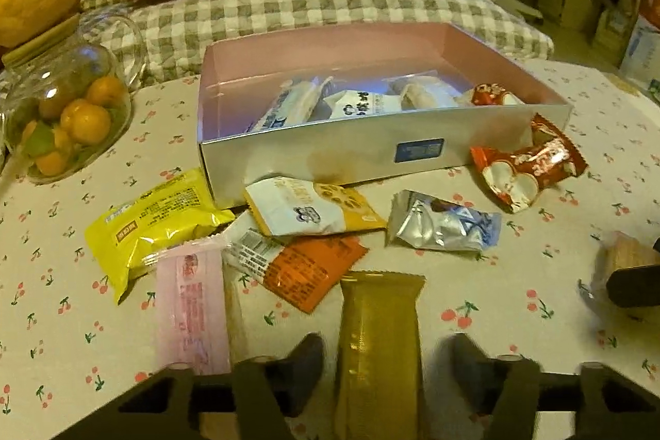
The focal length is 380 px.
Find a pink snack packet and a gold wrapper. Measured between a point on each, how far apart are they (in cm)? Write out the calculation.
Pink snack packet: at (190, 333), depth ≈ 13.8 cm
Gold wrapper: at (379, 392), depth ≈ 13.4 cm
Offset across the image ≈ 7.9 cm
Depth offset = 13.8 - 13.4 = 0.4 cm
Straight-line distance = sqrt(offset across the image^2 + depth offset^2) = sqrt(7.9^2 + 0.4^2) = 7.9 cm
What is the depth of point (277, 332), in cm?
17.1
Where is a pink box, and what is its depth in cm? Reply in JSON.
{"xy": [245, 70], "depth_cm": 32.6}
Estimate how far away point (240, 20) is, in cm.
33.9
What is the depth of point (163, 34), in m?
0.31
